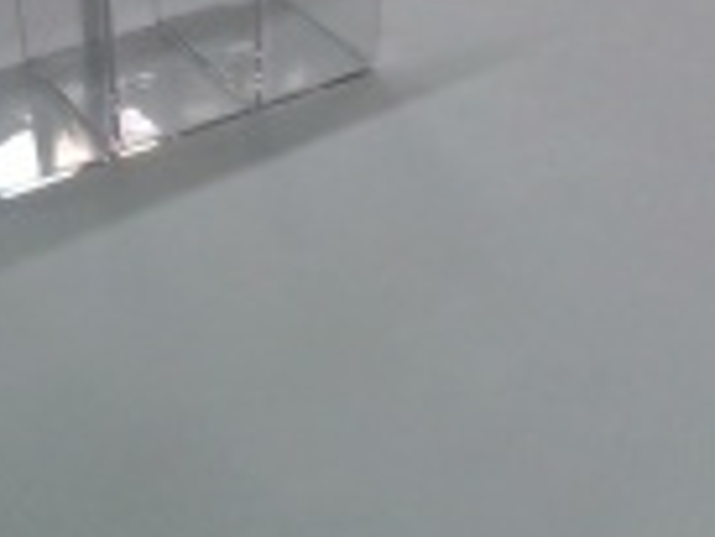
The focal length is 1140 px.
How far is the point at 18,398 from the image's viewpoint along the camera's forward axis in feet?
0.732

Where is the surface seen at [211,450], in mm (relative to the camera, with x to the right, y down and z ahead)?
(-28, 34, 216)

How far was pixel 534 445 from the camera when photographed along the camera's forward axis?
0.222m

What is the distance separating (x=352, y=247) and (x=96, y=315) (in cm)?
6.0

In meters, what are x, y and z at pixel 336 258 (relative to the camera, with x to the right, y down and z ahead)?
(-0.005, -0.003, 0.260)

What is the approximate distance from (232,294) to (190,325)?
1.3cm

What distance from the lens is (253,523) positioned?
0.205 meters

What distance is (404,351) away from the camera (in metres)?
0.238

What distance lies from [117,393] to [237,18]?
10.2 centimetres

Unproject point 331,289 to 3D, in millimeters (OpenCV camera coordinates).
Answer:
(-6, 4, 252)

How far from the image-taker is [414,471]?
8.49 inches

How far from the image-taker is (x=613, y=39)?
1.124 feet

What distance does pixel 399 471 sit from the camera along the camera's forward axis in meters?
0.216

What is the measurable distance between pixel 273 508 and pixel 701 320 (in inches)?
4.09

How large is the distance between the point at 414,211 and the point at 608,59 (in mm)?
97

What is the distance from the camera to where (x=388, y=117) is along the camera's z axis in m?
0.306

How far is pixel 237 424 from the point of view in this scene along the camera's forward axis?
0.222m
